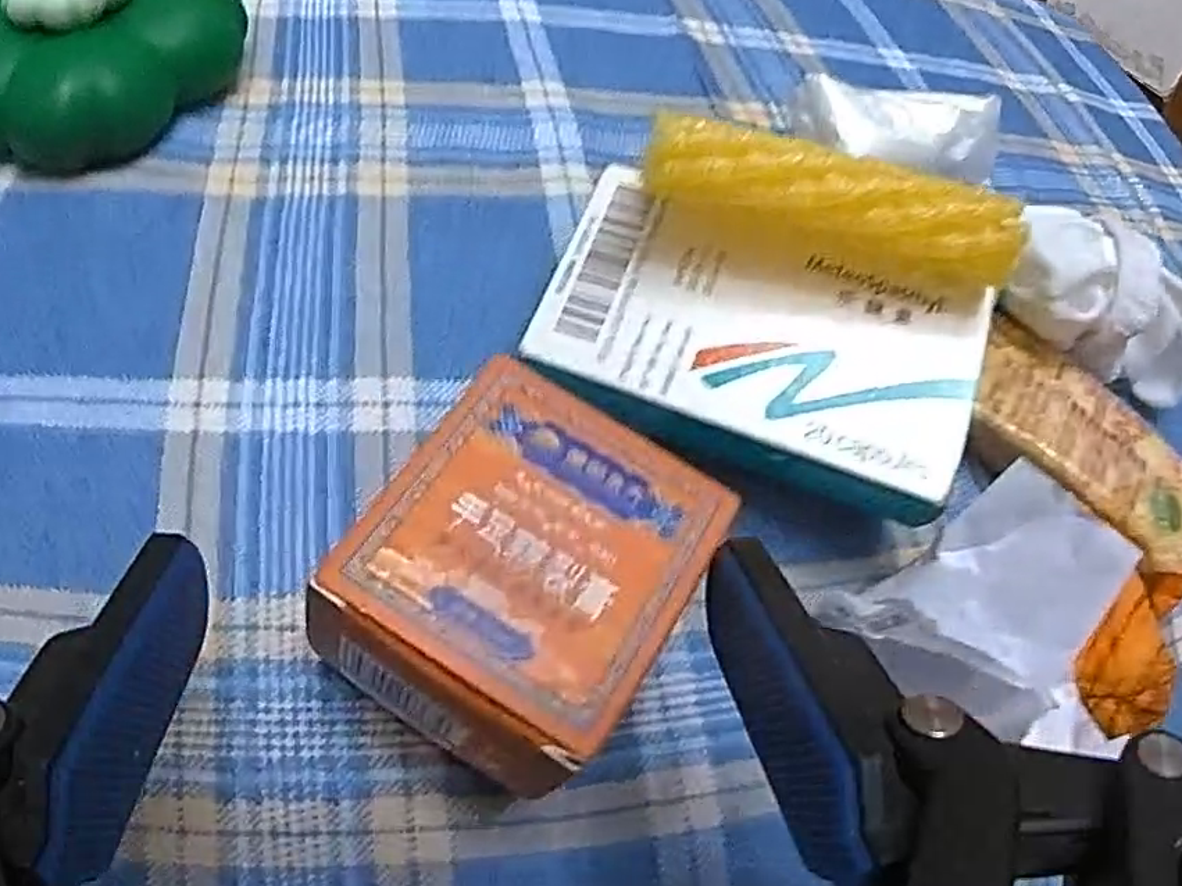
**If you cut the photo in half but wanted to keep the part of the white box seen at x=770, y=363, which half would you keep, right or left?**
Right.

**If this photo were cut into a left photo and a right photo, which one, left or right, would the orange wrapper mostly fit into?**
Right.

**If the blue plaid cloth seen at x=59, y=295 were pushed to the right in the image, would it end up nearer the photo's centre?**
Yes.

